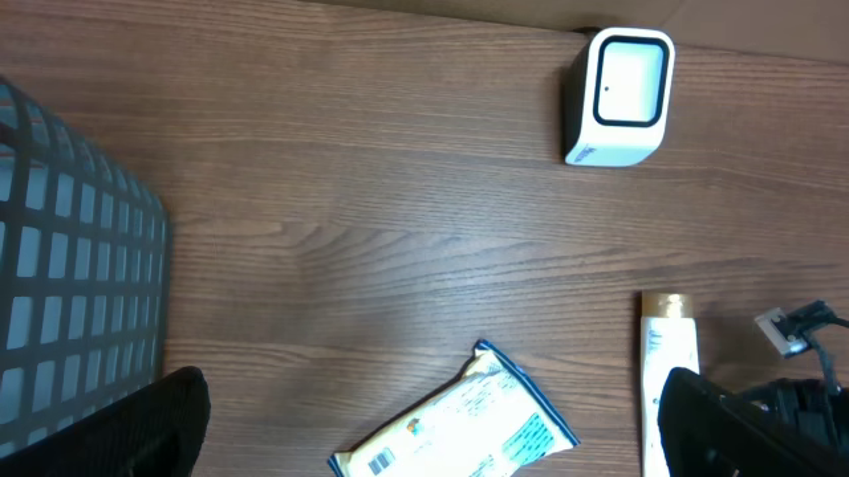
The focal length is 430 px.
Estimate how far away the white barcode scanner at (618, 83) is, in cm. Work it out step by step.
Real span ≈ 13.9 cm
Endpoints: (614, 166), (621, 27)
Apparent span = sqrt((621 - 614)^2 + (166 - 27)^2) = 139 px
Distance from the camera = focal length * real span / apparent span = 430 * 13.9 / 139 = 43.0 cm
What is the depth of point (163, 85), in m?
0.45
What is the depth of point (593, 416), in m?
0.45
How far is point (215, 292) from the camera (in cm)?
43.1
